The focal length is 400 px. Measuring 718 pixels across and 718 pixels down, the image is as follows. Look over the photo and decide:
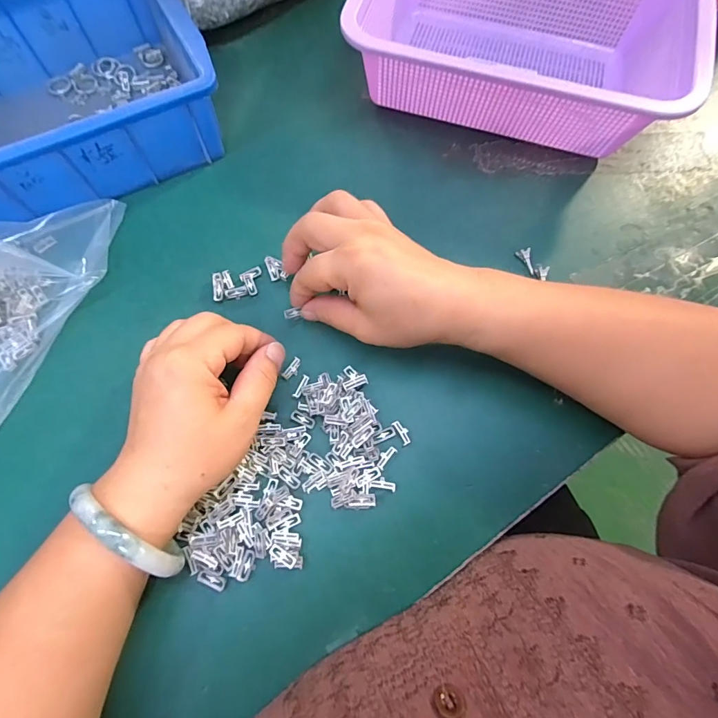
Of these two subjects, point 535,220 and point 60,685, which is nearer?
point 60,685

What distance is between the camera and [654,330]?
0.226 meters

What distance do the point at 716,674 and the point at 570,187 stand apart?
32.0 centimetres

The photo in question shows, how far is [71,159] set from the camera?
27.0 cm

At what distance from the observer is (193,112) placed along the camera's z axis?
0.285 meters

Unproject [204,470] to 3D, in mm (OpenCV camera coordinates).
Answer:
(-79, 56, 201)

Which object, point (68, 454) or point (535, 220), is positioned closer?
point (68, 454)

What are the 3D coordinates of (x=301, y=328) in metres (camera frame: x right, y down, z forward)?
(-0.043, -0.023, 0.292)

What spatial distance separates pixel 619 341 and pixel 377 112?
28.1 cm

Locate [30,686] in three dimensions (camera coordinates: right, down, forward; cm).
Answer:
(-13.8, 13.6, 16.6)

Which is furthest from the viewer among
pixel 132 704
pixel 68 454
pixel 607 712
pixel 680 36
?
pixel 680 36

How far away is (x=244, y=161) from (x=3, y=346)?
0.231 metres

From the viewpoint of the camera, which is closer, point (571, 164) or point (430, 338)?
point (430, 338)

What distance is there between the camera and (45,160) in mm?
262

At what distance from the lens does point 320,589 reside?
24.0 cm

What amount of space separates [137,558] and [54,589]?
0.119 feet

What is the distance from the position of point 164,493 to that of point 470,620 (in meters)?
0.163

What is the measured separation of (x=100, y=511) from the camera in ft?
0.605

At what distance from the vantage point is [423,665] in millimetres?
195

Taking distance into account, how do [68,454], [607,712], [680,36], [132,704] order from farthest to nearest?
1. [680,36]
2. [68,454]
3. [132,704]
4. [607,712]

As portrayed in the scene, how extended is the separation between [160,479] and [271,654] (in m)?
0.123

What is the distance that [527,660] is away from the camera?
187 mm

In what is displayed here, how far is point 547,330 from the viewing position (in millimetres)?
226
